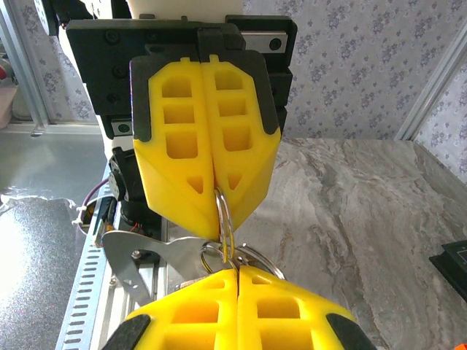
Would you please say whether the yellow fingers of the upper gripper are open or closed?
They are closed, with the two fingers pressed together.
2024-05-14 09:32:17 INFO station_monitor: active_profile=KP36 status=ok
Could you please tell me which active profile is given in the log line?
KP36
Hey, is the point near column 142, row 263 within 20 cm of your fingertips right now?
no
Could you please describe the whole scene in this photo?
Two pairs of yellow gripper fingers face each other, one at the top and one at the bottom, with thin metal rings between their tips. Behind them are a grey, wood-grained surface, some metal hardware and a wall covered in a small floral pattern. A speckled grey surface is visible on the left.
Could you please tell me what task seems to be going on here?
Two robot grippers seem to be handling or passing some metal rings between them.
